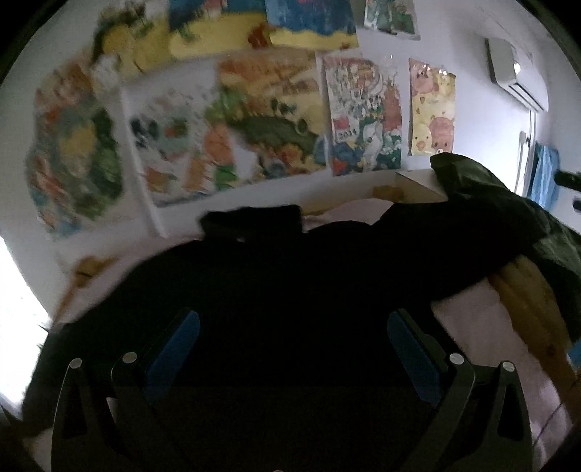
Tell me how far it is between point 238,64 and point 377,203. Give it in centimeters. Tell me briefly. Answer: Going straight from point 238,64 to point 377,203 covers 50.7 cm.
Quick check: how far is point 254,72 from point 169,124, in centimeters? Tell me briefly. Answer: In the real scene, point 254,72 and point 169,124 are separated by 25.1 cm, point to point.
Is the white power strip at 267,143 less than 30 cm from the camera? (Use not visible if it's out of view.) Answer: not visible
